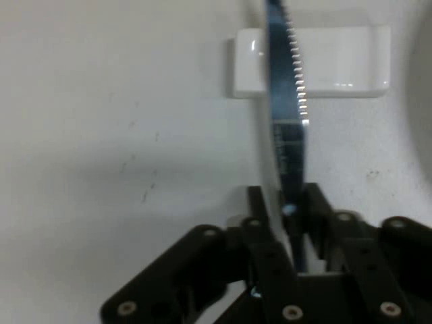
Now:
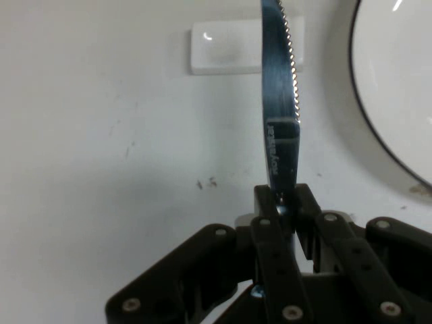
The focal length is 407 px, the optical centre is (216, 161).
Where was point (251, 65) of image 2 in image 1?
[315, 87]
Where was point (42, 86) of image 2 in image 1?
[29, 104]
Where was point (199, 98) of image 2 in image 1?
[240, 127]
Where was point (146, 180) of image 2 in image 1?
[167, 232]
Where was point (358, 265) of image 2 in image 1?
on the gripper
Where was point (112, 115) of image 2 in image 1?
[123, 146]
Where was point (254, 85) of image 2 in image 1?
[313, 112]
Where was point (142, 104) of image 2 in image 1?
[163, 133]
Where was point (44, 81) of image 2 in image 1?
[33, 98]
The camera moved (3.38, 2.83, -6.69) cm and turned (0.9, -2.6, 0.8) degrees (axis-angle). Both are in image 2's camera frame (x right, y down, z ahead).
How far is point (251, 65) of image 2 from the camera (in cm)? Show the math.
Match in image 1: (315, 87)
Lens distortion: small
Corrected for the turn = (315, 87) rotated by (-0.9, 2.6, -0.8) degrees = (333, 91)
Disparity in x = 333 - 251 = 82 px
Pixels from centre = 333 - 216 = 117 px
Depth = (focal length · move right - pixels from centre · move ahead) / disparity = (407 · 3.38 - 117 · (-6.69)) / 82 = (1375.66 - (-782.73)) / 82 = 2158.39 / 82 = 26.3 cm
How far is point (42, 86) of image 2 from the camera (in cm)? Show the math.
Match in image 1: (29, 104)
Lens distortion: small
Corrected for the turn = (29, 104) rotated by (-0.9, 2.6, -0.8) degrees = (51, 114)
Disparity in y = 114 - 86 = 28 px
Pixels from centre = 114 - 161 = -47 px
Depth = (focal length · move down - pixels from centre · move ahead) / disparity = (407 · 2.83 - (-47) · (-6.69)) / 28 = (1151.81 - 314.43) / 28 = 837.38 / 28 = 29.9 cm
